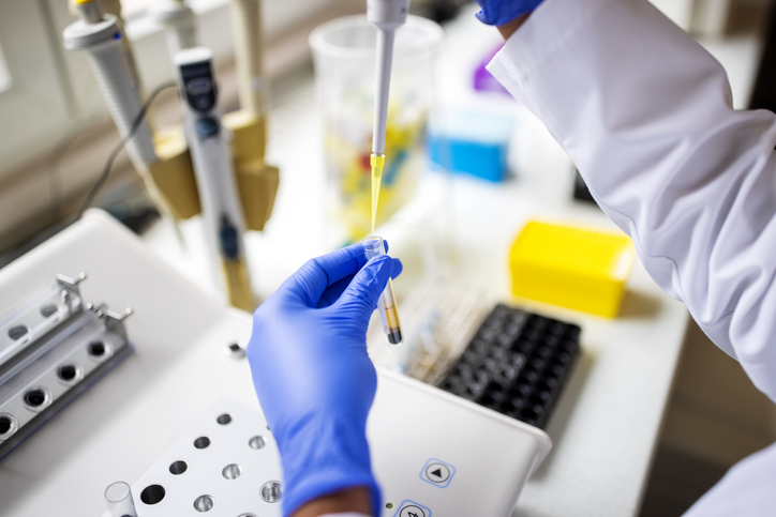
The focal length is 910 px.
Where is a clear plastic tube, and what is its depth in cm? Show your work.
Location: (386, 297)
Opposite edges: (371, 237), (397, 344)
Apparent size = sqrt((397 - 371)^2 + (344 - 237)^2) = 110 px
True size ≈ 7.7 cm
Distance from the camera = focal length * true size / apparent size = 910 * 7.7 / 110 = 63.7 cm
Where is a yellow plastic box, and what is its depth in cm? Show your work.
Location: (571, 267)
Opposite edges: (509, 256), (627, 277)
Apparent size = sqrt((627 - 509)^2 + (277 - 256)^2) = 120 px
True size ≈ 11.1 cm
Distance from the camera = focal length * true size / apparent size = 910 * 11.1 / 120 = 84.2 cm
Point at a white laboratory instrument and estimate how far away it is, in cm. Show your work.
Location: (213, 171)
Opposite edges: (190, 49), (239, 306)
Apparent size = sqrt((239 - 190)^2 + (306 - 49)^2) = 262 px
True size ≈ 21.5 cm
Distance from the camera = focal length * true size / apparent size = 910 * 21.5 / 262 = 74.7 cm
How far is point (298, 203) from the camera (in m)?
1.02
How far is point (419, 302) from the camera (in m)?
0.83
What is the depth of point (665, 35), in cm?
58.5
